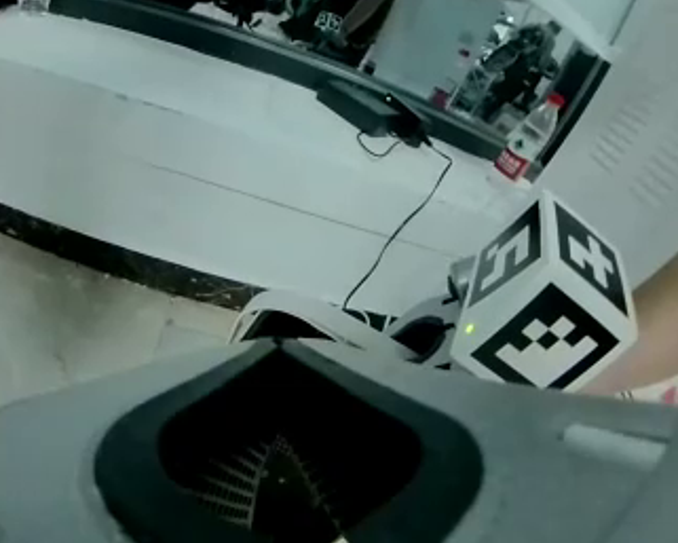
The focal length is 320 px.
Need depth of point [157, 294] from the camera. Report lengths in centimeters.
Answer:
Approximately 56.9 cm.
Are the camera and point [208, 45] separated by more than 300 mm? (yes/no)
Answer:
yes
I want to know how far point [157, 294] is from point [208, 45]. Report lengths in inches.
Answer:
About 20.3 in, straight-line.
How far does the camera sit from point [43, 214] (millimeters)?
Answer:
416 mm, roughly.
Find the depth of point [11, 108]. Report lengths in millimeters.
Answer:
Somewhere near 270 mm.
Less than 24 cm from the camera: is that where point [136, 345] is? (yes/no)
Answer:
no
